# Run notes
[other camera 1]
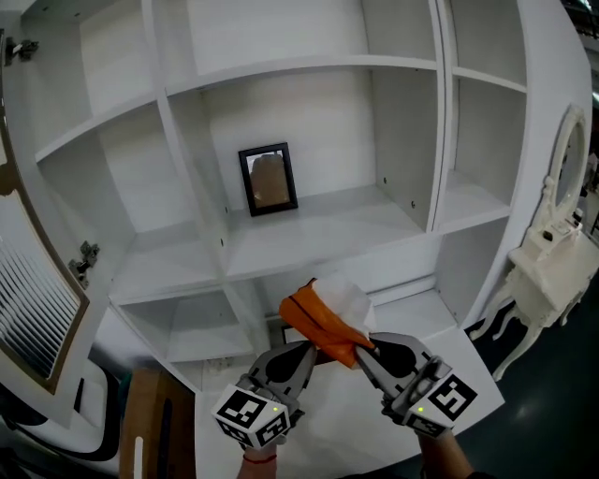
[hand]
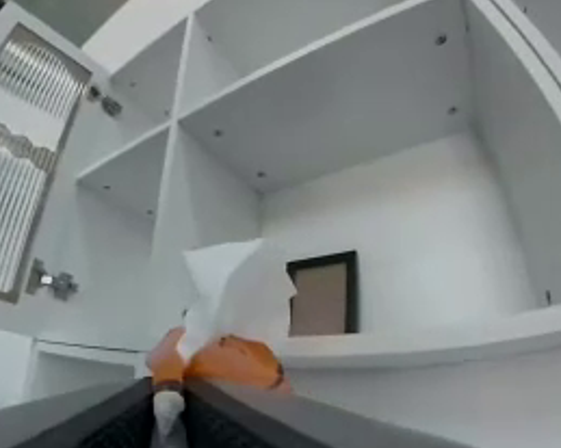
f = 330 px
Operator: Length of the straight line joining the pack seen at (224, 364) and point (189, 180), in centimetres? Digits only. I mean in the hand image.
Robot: 37.8
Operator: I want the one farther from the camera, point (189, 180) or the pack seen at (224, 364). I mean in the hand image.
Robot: point (189, 180)
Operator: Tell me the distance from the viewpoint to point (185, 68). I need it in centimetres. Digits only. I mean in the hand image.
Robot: 50.5
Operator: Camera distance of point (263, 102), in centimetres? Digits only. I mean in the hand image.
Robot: 42.7
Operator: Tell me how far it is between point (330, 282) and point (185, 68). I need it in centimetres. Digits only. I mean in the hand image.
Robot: 41.6
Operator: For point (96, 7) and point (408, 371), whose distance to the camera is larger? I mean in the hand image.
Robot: point (96, 7)
